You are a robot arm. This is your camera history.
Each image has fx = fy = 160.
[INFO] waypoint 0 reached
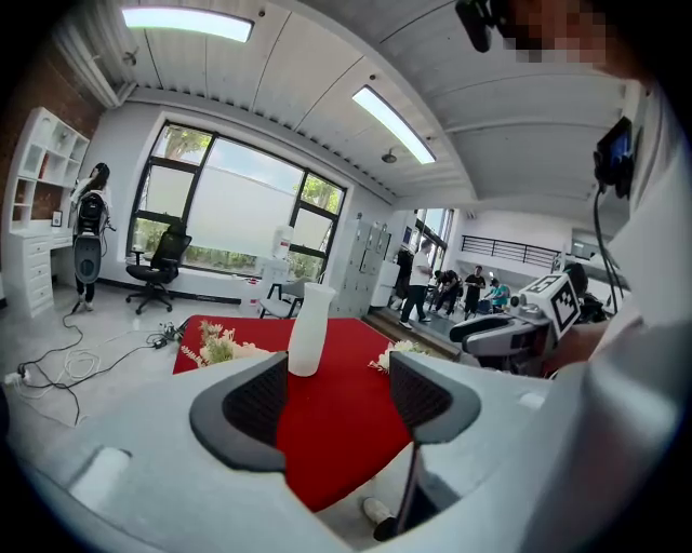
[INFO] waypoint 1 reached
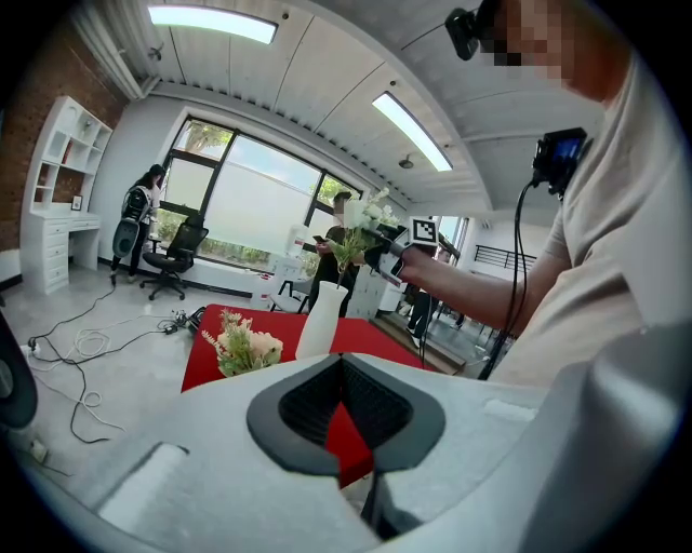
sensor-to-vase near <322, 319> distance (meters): 0.4
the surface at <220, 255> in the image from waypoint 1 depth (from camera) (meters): 2.4
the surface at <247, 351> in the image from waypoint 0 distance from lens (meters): 0.3
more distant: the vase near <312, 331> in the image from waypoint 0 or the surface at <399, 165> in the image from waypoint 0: surface at <399, 165> in the image from waypoint 0
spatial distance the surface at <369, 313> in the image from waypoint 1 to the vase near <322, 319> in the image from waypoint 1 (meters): 3.1
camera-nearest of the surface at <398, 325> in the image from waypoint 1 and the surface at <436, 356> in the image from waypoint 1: surface at <436, 356> in the image from waypoint 1
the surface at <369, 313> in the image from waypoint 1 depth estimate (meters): 3.4
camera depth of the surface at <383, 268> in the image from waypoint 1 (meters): 0.3
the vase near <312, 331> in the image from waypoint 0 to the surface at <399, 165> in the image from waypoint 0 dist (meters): 3.1
